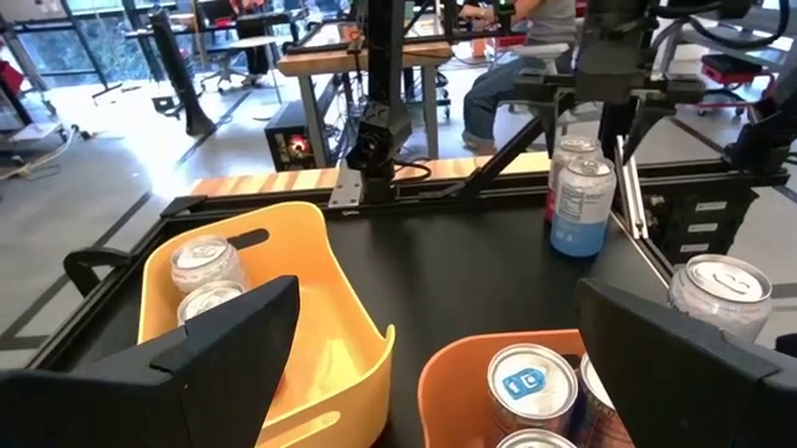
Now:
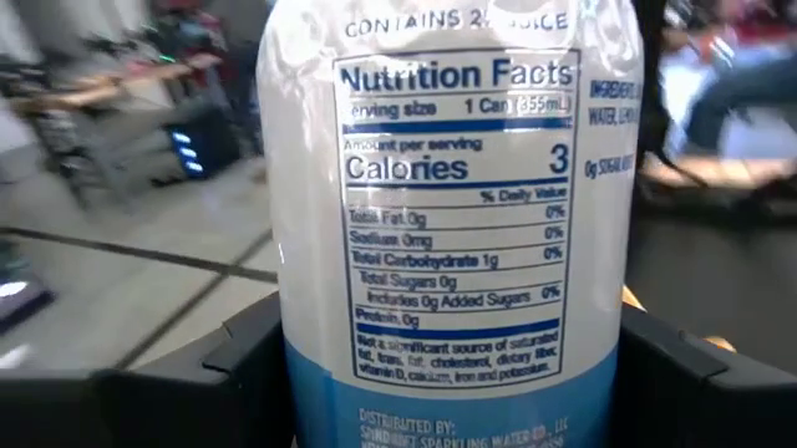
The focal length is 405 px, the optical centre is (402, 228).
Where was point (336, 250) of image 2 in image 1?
out of view
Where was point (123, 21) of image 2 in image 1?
out of view
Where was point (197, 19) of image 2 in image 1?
out of view
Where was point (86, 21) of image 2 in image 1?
out of view
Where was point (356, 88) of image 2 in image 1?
out of view
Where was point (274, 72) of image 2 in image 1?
out of view
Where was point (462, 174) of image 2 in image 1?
out of view
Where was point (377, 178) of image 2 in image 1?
out of view
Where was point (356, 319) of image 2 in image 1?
out of view
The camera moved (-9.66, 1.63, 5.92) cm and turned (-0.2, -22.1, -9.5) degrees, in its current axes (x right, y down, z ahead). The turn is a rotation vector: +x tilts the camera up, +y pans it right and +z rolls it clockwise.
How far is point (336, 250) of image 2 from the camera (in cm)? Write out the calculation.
In image 1: out of view, so can't triangulate
Depth by eye ≈ 6.0 cm
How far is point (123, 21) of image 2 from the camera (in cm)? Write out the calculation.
In image 1: out of view, so can't triangulate
Depth by eye ≈ 384.6 cm
